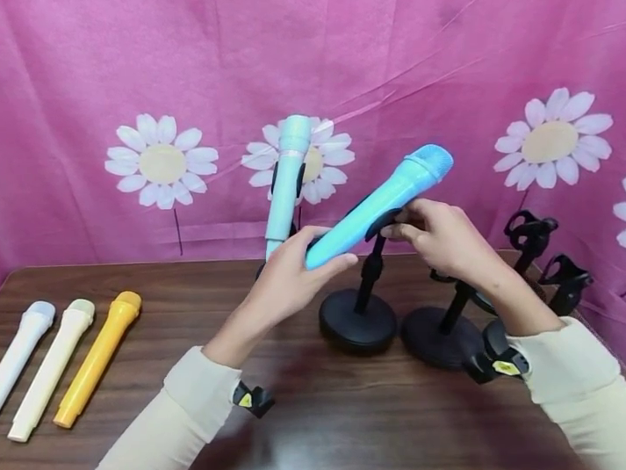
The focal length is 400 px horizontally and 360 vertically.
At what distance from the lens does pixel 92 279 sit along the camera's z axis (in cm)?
71.7

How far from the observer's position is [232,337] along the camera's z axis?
15.93 inches

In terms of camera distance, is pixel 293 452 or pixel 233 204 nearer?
pixel 293 452

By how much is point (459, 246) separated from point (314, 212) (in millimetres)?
362

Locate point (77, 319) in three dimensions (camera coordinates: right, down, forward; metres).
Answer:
(-0.377, 0.154, 0.597)

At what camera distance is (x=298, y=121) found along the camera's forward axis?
1.886 feet

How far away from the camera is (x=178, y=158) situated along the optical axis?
636 mm

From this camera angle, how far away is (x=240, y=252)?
2.532 ft

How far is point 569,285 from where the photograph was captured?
54.5 centimetres

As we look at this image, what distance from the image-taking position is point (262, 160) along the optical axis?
68.1cm

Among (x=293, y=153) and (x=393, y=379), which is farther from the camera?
(x=393, y=379)

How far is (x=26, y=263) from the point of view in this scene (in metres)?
0.70

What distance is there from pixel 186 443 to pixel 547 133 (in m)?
0.72

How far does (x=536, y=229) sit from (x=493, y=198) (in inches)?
5.86

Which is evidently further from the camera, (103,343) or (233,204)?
(233,204)

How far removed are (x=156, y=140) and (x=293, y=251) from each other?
0.33 m

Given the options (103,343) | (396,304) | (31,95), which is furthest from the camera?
(396,304)

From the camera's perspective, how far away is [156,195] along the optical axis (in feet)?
2.18

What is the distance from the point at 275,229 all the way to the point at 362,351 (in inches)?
10.01

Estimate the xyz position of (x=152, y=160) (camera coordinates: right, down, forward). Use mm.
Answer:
(-260, -135, 621)

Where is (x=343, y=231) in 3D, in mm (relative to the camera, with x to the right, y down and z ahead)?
(33, -5, 488)

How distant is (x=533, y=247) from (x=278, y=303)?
1.460 ft

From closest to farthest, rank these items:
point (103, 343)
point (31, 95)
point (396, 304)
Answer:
1. point (31, 95)
2. point (103, 343)
3. point (396, 304)
